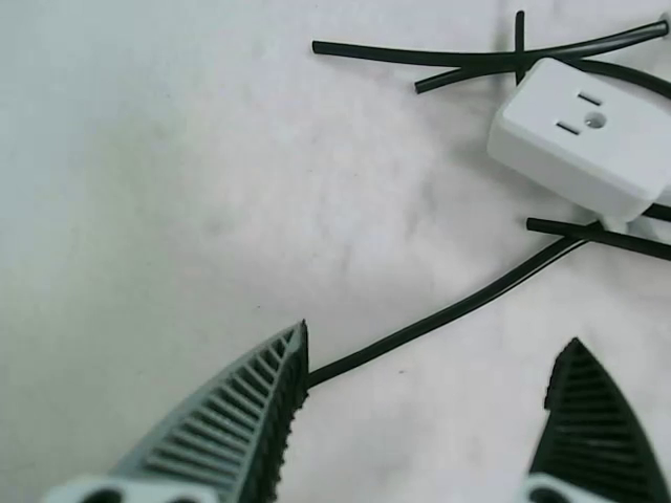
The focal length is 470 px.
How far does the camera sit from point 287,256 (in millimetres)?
178

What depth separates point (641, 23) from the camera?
17.4 cm

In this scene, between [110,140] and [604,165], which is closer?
[604,165]

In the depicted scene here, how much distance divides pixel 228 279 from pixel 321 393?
0.055 metres

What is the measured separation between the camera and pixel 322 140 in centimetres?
18.4

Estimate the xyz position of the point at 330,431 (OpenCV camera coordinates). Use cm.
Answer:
(-0.2, 6.2, 16.5)

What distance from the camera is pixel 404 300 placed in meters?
0.169

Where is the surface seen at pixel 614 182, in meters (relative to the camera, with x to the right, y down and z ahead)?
(0.079, -0.019, 0.134)

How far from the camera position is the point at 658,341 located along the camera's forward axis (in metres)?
0.155

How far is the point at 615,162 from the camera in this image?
133 mm

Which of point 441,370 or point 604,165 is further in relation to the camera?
point 441,370

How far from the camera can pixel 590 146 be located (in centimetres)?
13.6

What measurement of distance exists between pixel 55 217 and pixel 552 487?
0.199m

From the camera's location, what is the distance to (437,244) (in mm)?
171

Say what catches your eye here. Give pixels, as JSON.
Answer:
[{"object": "loose cord", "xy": [451, 310]}]

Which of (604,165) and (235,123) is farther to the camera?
(235,123)

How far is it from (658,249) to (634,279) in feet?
0.043

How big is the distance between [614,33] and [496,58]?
4.7 centimetres
